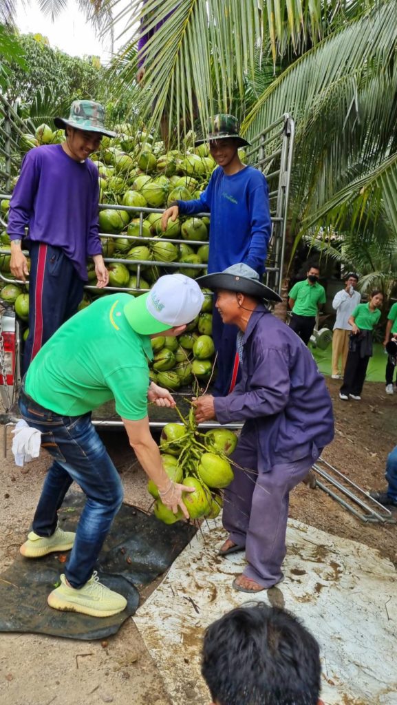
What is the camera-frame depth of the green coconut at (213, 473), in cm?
294.1
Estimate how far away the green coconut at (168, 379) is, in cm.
417.6
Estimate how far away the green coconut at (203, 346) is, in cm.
415.6
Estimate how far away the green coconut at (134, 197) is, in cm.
431.6
